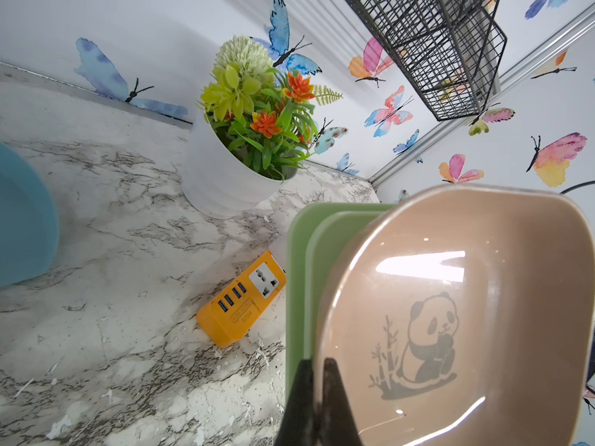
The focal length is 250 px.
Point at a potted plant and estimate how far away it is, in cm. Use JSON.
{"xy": [254, 135], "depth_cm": 25.5}
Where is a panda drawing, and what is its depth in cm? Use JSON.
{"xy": [427, 356], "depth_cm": 14.2}
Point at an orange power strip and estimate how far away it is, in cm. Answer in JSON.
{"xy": [227, 316], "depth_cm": 26.0}
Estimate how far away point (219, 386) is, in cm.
25.4
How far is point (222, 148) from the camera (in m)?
0.246
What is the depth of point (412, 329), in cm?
13.6
